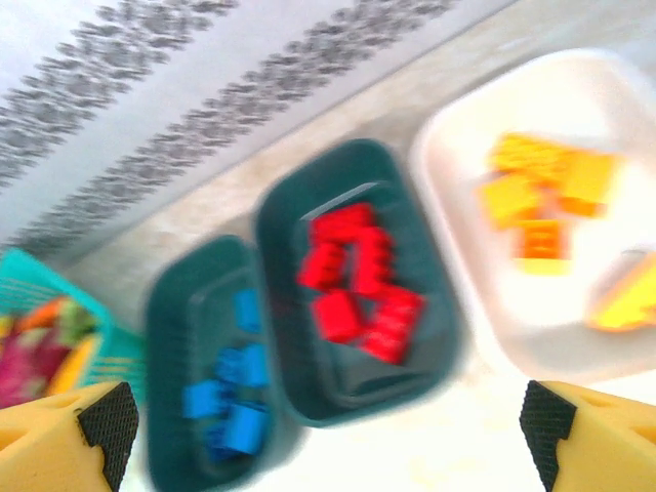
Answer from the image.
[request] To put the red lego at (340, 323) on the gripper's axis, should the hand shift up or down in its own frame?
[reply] down
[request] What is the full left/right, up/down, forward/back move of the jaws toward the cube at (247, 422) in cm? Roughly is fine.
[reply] left 8 centimeters; down 24 centimeters; forward 20 centimeters
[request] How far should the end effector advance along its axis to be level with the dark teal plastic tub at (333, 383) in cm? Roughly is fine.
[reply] ~22 centimeters
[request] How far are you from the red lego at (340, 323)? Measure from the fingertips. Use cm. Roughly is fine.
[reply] ~27 centimeters
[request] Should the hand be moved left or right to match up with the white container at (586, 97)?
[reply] right
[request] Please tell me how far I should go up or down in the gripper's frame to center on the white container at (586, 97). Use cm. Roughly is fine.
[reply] up 4 centimeters
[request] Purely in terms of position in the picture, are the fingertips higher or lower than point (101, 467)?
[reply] higher
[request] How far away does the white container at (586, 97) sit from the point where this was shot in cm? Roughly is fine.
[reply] ~33 centimeters
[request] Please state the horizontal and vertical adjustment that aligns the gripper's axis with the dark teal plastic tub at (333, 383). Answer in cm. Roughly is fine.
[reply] right 1 centimeter; down 21 centimeters
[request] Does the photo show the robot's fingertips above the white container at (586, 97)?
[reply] no
